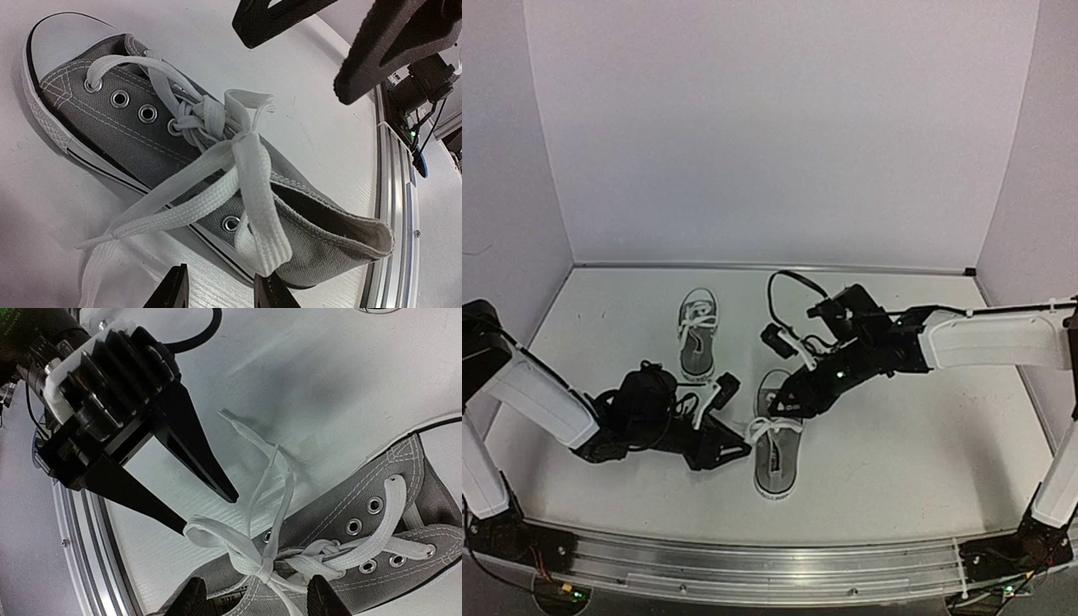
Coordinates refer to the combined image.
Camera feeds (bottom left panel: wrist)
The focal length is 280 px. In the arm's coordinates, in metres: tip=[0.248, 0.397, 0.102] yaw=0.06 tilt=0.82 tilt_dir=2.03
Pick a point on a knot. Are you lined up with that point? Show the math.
Knot: pixel (268, 563)
Where the gripper would land if it went straight down: (293, 570)
Error right in the image ~ -0.010 m
Error up in the image ~ 0.005 m
Image right, in the arm's axes = (cos(yaw), sin(yaw)) = (cos(0.06), sin(0.06)) = (0.998, 0.060)
Image up, in the arm's axes = (-sin(yaw), cos(yaw)) = (-0.060, 0.998)
Move = error right * image right + error up * image up = -0.010 * (0.998, 0.060) + 0.005 * (-0.060, 0.998) = (-0.010, 0.004) m
Target = tip + move = (0.248, 0.397) + (-0.010, 0.004) = (0.238, 0.401) m
Length of the move = sqrt((-0.010)**2 + 0.004**2) = 0.011 m
Lined up (within 0.02 m)? 0.011 < 0.02, so yes
